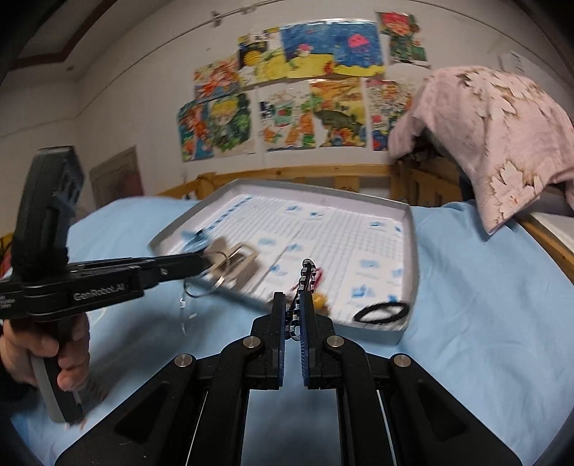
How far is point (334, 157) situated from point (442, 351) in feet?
3.37

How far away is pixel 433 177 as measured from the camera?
615mm

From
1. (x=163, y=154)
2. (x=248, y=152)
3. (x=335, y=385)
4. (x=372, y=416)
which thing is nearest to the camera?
(x=372, y=416)

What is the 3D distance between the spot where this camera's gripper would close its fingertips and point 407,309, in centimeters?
11.2

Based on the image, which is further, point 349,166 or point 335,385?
point 349,166

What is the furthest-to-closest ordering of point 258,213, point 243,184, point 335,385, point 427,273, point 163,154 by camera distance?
point 163,154 → point 243,184 → point 258,213 → point 427,273 → point 335,385

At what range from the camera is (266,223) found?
35.3 centimetres

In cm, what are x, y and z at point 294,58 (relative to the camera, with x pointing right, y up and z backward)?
(3.0, 91.6, -82.4)

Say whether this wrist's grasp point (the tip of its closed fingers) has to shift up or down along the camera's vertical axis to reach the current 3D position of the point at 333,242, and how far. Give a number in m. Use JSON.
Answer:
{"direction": "up", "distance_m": 0.036}

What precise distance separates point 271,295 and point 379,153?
3.233ft

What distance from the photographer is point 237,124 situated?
1045 millimetres

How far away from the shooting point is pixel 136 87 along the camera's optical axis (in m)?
1.02

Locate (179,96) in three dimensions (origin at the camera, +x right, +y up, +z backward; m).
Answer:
(-0.677, 0.896, -1.023)

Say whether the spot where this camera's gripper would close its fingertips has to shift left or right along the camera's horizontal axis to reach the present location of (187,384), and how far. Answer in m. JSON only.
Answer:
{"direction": "left", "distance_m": 0.032}

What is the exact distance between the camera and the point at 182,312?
0.752ft

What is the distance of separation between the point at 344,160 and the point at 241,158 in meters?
0.55

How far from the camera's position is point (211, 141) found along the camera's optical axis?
3.660 ft

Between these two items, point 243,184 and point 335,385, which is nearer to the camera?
point 335,385

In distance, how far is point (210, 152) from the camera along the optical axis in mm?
1147

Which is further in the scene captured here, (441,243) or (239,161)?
(239,161)

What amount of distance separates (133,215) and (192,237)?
175 mm

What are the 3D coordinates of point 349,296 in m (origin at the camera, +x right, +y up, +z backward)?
(0.065, -0.059, -0.226)

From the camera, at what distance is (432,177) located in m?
0.63

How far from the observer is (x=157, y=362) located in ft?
0.55

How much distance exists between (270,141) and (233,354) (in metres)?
1.13

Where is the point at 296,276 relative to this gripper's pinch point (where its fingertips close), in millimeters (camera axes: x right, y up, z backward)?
(8, -4, -126)

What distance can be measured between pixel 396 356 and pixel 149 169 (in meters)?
1.70
